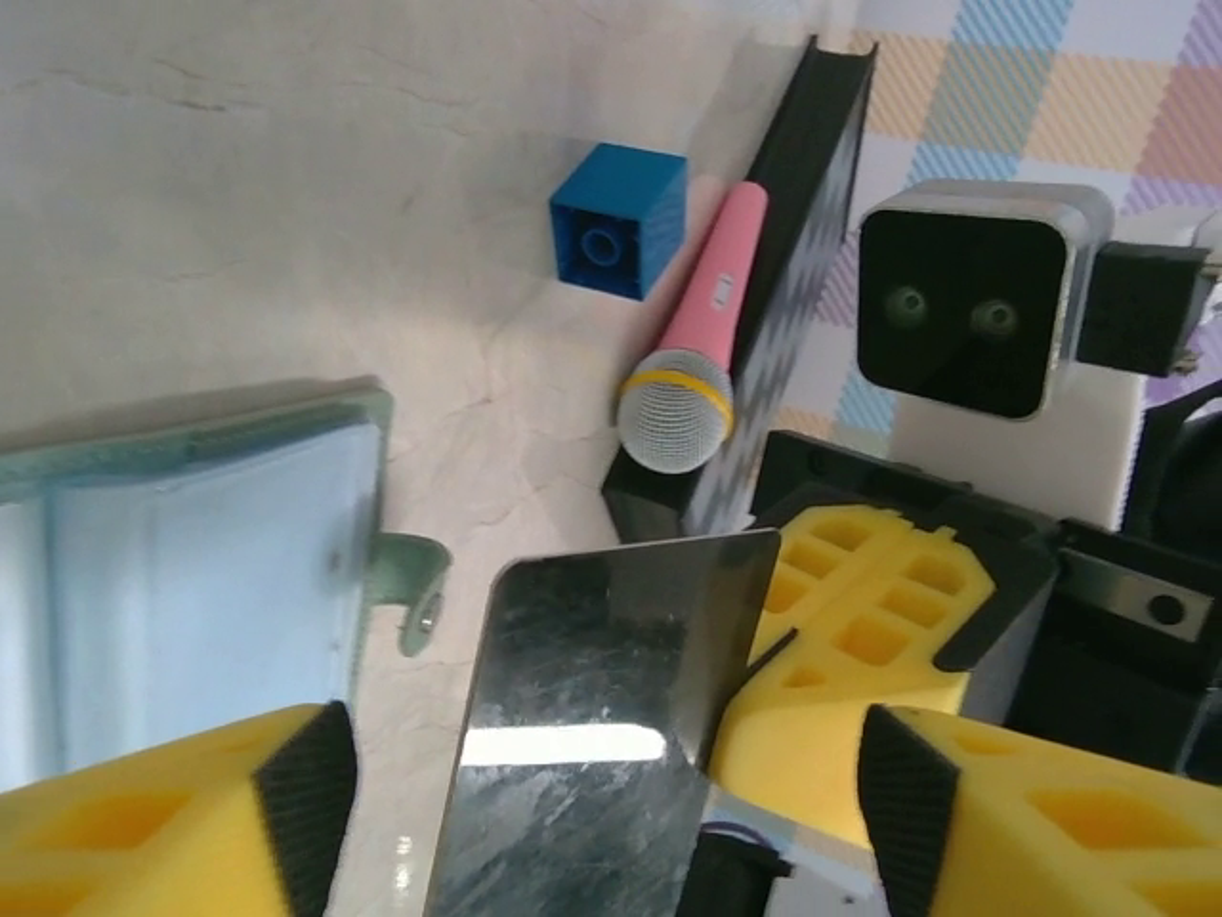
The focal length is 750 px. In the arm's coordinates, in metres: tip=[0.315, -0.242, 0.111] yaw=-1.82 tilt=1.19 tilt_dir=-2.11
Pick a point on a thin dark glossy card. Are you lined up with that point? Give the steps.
Thin dark glossy card: pixel (602, 726)
Spot straight below the gripper: (100, 544)
Offset right in the picture ≈ 0.004 m
Offset up in the picture ≈ -0.002 m
Picture right, in the arm's axes = (cos(yaw), sin(yaw)) = (cos(-1.82), sin(-1.82)) = (-0.247, -0.969)
Picture up, in the arm's axes = (-sin(yaw), cos(yaw)) = (0.969, -0.247)
Move = offset right · picture right + offset up · picture up = 0.004 · (-0.247, -0.969) + (-0.002) · (0.969, -0.247) = (-0.003, -0.003) m
Target = tip + move = (0.315, -0.242) + (-0.003, -0.003) = (0.312, -0.245) m
Length of the move = √((-0.003)² + (-0.003)²) = 0.004 m
Lined up (within 0.02 m)? 0.004 < 0.02, so yes
